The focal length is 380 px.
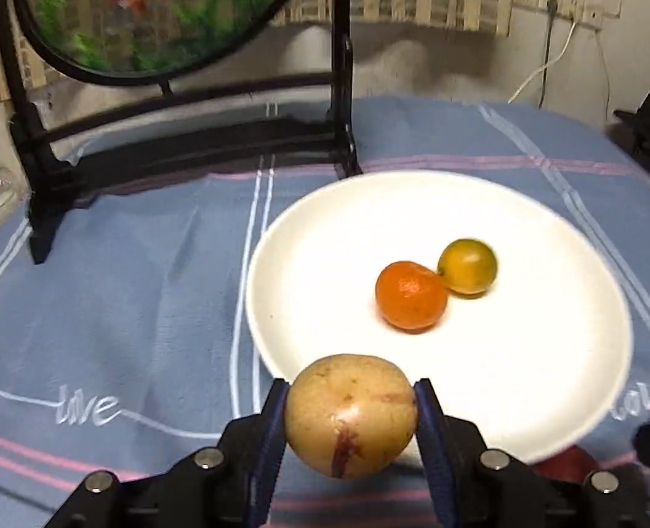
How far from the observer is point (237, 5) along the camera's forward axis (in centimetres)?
27.7

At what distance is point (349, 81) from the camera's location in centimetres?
33.7

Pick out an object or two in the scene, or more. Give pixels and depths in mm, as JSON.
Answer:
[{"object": "yellow-green citrus", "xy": [468, 265], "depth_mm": 232}, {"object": "white plate", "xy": [326, 245], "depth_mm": 282}, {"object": "blue striped tablecloth", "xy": [104, 301], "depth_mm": 263}, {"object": "small orange mandarin", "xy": [410, 296], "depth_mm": 211}]

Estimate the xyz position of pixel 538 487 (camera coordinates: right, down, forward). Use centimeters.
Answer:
(4.4, 4.5, 5.9)

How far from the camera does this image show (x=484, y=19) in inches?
28.35

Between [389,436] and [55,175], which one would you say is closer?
[389,436]

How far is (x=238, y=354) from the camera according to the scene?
0.222 m

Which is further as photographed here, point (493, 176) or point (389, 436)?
point (493, 176)

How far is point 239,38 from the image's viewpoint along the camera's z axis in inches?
11.65

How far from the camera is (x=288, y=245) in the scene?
0.268 metres

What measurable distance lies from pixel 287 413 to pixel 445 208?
0.251m

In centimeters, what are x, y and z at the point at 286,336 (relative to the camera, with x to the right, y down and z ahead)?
(-2.3, 4.2, 21.8)

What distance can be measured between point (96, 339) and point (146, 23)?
27.8 cm

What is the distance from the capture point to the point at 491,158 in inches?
15.12

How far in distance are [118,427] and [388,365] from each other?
0.532ft

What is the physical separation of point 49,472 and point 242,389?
14.3 cm

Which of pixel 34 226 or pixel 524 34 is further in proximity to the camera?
pixel 524 34

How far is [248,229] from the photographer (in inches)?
12.71
